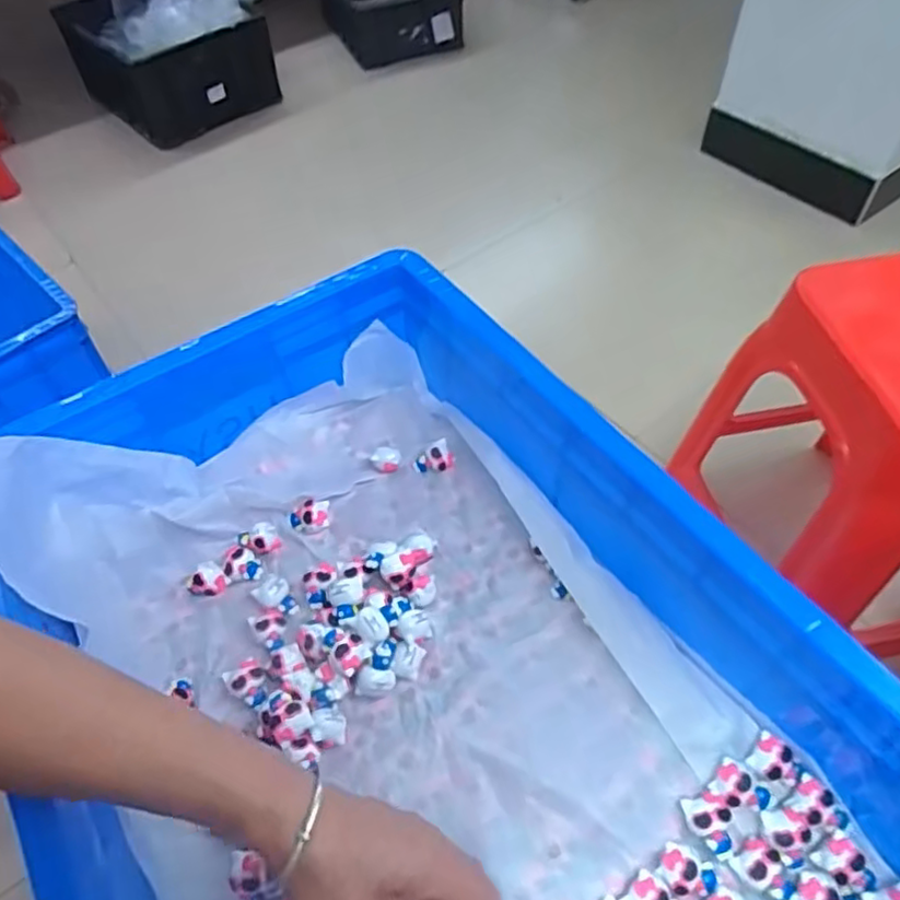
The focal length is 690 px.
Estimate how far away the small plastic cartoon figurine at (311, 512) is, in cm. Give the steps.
Endpoints: (289, 514), (329, 514)
Actual size ≈ 3.3 cm
Size in the image = 329 − 289 = 40 px
Depth = focal length × actual size ÷ size in the image = 690 × 3.3 ÷ 40 = 56.9 cm
